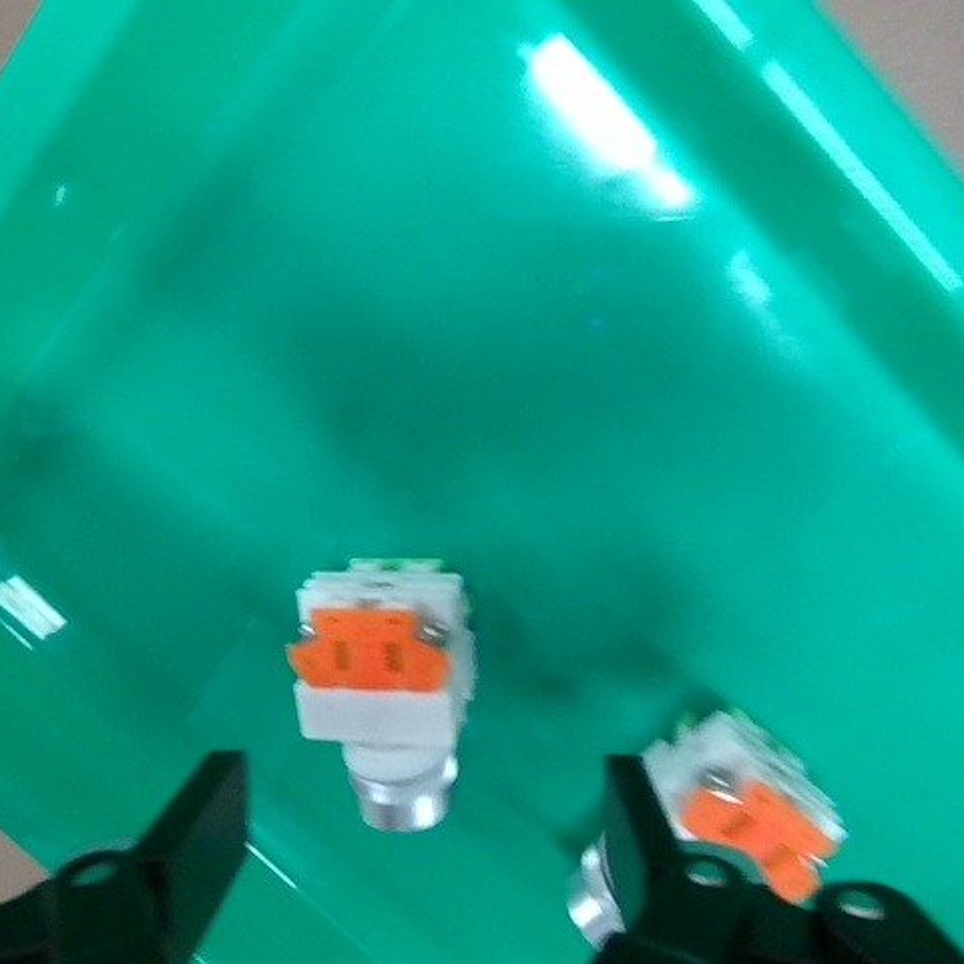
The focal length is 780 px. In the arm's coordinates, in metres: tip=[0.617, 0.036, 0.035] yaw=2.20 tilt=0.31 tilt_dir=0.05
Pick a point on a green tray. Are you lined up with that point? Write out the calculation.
Green tray: at (603, 306)
Spot straight below the gripper: (438, 744)
Offset right in the picture ≈ 0.033 m
Offset up in the picture ≈ 0.095 m
Picture right, in the arm's axes = (cos(yaw), sin(yaw)) = (cos(2.20), sin(2.20)) = (-0.589, 0.808)
Picture up, in the arm's axes = (-sin(yaw), cos(yaw)) = (-0.808, -0.589)
Move = offset right × picture right + offset up × picture up = 0.033 × (-0.589, 0.808) + 0.095 × (-0.808, -0.589) = (-0.096, -0.029) m
New position = tip + move = (0.617, 0.036) + (-0.096, -0.029) = (0.521, 0.007) m
Length of the move = √((-0.096)² + (-0.029)²) = 0.100 m
Lined up (within 0.02 m)? 0.100 ≥ 0.02, so no
